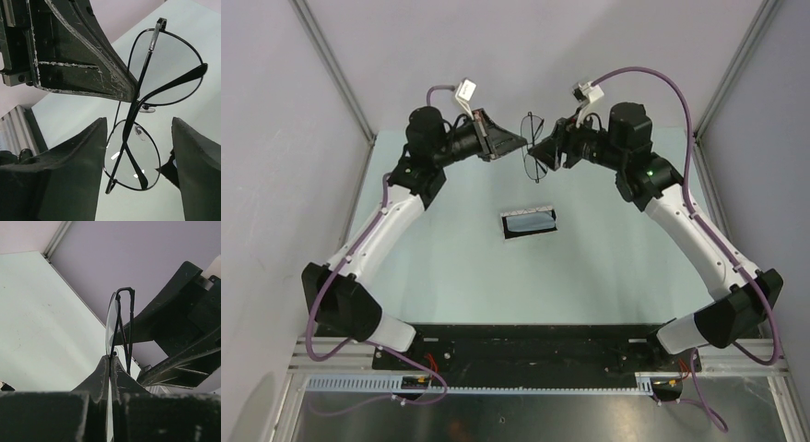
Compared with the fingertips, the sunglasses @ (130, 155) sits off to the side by 0.3 in to the left.
